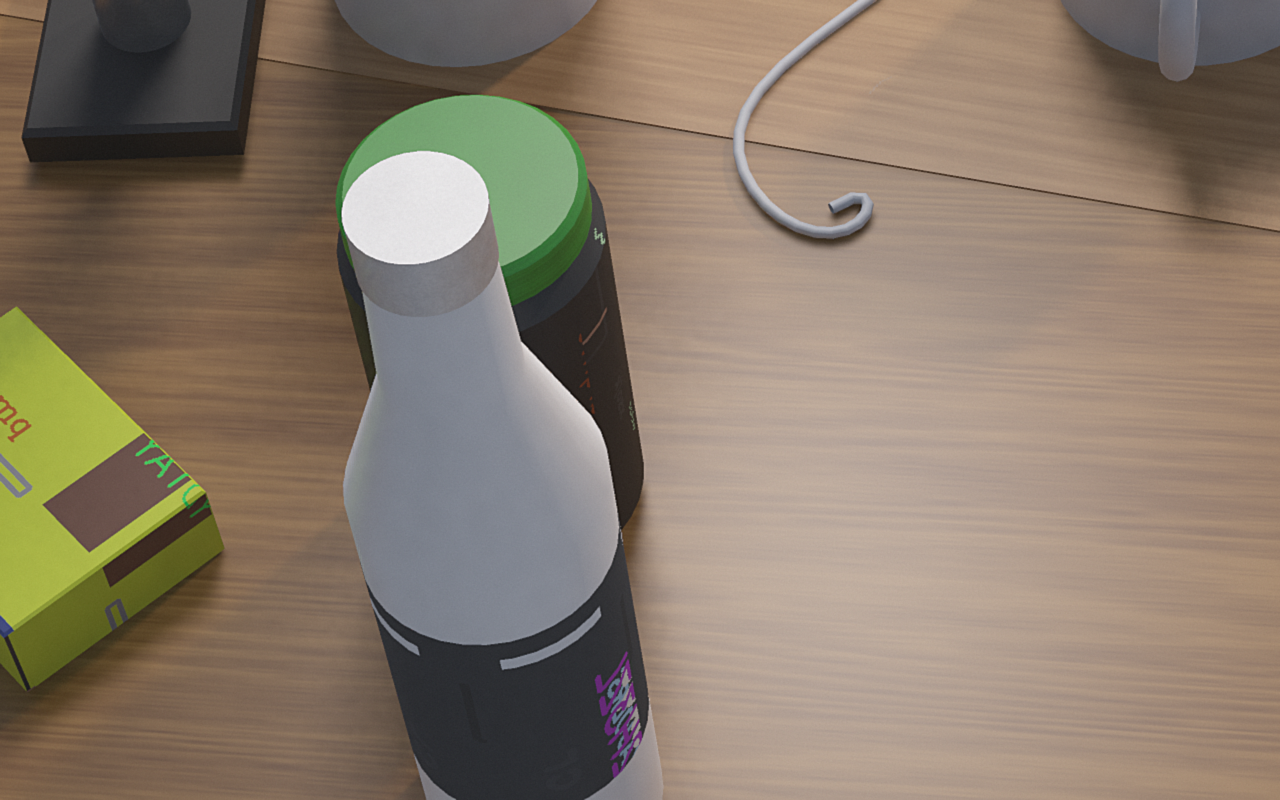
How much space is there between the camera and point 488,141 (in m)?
0.85

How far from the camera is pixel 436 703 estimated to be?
2.624ft

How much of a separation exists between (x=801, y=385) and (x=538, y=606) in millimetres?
206

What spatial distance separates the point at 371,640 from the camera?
91.6 cm

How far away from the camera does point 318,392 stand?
0.97 metres

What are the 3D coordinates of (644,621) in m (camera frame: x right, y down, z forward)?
(0.001, 0.059, 0.911)

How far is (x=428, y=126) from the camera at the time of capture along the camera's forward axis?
2.795ft

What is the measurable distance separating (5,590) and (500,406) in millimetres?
223

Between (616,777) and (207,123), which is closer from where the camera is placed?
(616,777)

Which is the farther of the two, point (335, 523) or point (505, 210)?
point (335, 523)

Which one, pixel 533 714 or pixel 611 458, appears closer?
pixel 533 714

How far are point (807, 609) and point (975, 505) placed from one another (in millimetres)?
55

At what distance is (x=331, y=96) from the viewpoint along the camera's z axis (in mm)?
1037

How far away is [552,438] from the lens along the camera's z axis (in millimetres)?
748

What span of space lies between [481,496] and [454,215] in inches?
2.90

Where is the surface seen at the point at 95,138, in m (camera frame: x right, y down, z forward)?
(-0.161, -0.077, 1.018)

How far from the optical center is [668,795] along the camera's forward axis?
87.8 cm
